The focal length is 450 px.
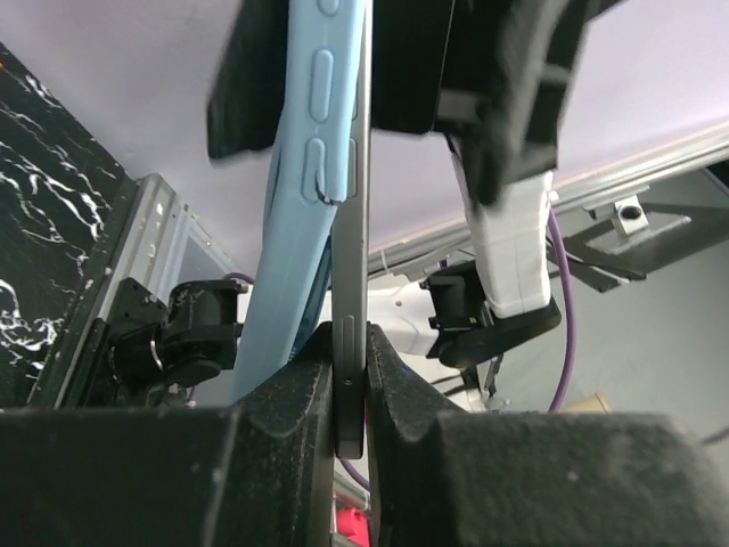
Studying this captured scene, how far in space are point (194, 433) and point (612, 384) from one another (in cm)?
268.6

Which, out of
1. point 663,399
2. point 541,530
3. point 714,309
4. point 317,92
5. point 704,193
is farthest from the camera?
point 704,193

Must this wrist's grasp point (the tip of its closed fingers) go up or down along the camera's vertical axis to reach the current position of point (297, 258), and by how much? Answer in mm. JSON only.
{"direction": "up", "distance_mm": 22}

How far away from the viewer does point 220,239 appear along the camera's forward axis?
2.437 feet

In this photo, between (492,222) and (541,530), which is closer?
(541,530)

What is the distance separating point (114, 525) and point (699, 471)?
4.0 cm

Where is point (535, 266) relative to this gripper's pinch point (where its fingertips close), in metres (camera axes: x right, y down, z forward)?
(0.152, -0.027, 0.223)

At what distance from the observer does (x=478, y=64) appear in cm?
15.2

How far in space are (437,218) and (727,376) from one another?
2.27m

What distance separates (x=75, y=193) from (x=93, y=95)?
0.429 feet

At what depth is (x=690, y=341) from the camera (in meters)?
2.29

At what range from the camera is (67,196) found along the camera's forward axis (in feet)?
1.54

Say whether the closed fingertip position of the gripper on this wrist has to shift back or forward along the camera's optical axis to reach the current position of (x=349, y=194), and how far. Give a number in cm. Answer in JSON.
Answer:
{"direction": "back", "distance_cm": 5.0}

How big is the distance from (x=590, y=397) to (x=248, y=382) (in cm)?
251.7

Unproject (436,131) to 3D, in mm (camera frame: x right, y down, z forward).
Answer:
(30, -54, 165)

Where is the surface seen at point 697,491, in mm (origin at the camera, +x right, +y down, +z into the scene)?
(23, 15, 30)

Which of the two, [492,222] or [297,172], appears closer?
[297,172]

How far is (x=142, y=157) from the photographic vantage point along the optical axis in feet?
1.97

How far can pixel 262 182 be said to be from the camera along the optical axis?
664mm

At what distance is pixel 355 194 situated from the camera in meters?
0.10

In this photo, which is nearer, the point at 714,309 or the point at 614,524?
the point at 614,524

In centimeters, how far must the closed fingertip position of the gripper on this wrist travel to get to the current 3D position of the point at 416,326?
29.7

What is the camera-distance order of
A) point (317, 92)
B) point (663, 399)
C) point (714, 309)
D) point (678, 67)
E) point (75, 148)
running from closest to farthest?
point (317, 92)
point (75, 148)
point (678, 67)
point (663, 399)
point (714, 309)

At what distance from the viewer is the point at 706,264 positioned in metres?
2.50

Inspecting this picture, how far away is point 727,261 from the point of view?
248.3 cm

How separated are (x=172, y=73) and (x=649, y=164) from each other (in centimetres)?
68.0

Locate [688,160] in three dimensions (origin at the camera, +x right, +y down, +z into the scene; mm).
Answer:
(500, -176, 663)
